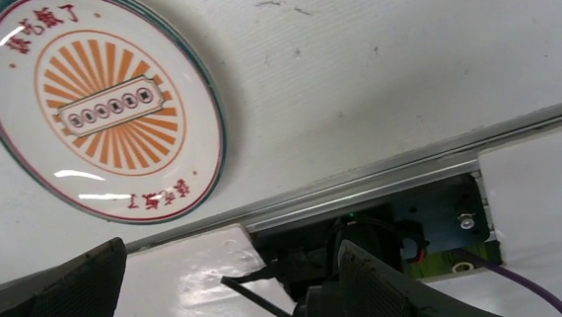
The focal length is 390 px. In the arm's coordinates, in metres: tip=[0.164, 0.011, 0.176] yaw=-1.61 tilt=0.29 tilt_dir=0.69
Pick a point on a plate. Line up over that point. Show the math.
Plate: pixel (99, 98)
Where the gripper would land: (285, 85)
Offset right in the picture ≈ -0.144 m
Offset up in the picture ≈ -0.018 m
Picture right, in the arm's axes = (cos(yaw), sin(yaw)) = (cos(-1.61), sin(-1.61)) = (-0.039, -0.999)
Picture up, in the arm's axes = (-sin(yaw), cos(yaw)) = (0.999, -0.039)
Move = offset right × picture right + offset up × picture up = -0.144 × (-0.039, -0.999) + (-0.018) × (0.999, -0.039) = (-0.012, 0.145) m
Goal = tip + move = (0.164, 0.011) + (-0.012, 0.145) = (0.152, 0.156) m
Distance to move = √((-0.012)² + 0.145²) = 0.145 m
Lined up before the move (within 0.02 m)? 0.145 ≥ 0.02, so no
